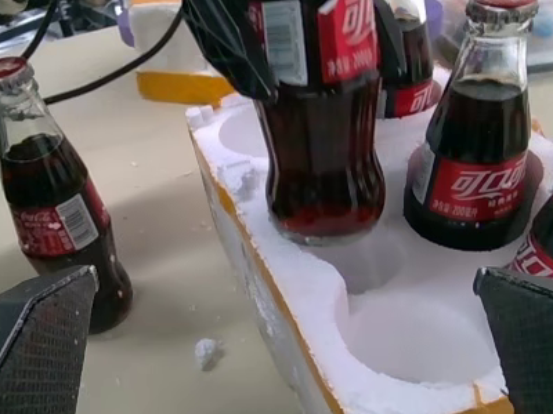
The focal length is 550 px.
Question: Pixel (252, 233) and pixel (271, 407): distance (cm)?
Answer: 10.6 centimetres

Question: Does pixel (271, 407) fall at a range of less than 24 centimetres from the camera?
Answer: Nope

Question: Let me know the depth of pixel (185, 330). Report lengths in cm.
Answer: 35.0 centimetres

